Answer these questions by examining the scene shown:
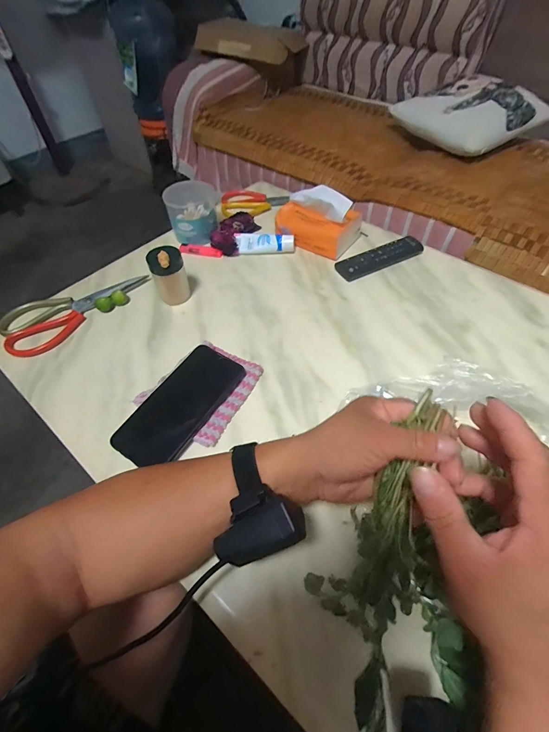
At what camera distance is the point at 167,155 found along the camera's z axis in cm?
185.1

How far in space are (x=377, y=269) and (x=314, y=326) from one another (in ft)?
0.576

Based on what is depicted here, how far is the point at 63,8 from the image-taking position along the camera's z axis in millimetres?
1374

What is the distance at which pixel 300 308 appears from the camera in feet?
1.703

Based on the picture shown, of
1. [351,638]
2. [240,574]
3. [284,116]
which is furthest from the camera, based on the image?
[284,116]

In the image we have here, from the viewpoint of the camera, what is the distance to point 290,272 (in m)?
0.580

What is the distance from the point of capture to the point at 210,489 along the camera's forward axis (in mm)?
281

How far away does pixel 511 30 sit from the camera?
1.148 meters

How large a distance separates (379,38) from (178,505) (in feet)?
6.020

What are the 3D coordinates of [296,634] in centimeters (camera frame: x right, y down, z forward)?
(1.9, 23.2, 28.5)

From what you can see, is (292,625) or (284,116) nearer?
(292,625)

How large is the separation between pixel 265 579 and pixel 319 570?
5.2cm

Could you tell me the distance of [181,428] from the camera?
0.389 m

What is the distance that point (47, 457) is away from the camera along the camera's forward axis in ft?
3.407

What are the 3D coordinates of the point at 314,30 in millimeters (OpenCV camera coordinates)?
(177, -1481, 1455)

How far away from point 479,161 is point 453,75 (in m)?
0.491

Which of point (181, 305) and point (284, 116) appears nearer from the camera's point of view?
point (181, 305)

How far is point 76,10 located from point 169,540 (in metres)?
2.060

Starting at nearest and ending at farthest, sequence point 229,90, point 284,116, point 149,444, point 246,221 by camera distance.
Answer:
point 149,444
point 246,221
point 284,116
point 229,90

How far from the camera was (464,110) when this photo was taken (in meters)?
1.038

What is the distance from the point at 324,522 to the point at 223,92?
169.4 cm

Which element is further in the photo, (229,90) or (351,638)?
(229,90)

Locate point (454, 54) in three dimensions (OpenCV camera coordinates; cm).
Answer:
(66.3, -114.8, 121.5)
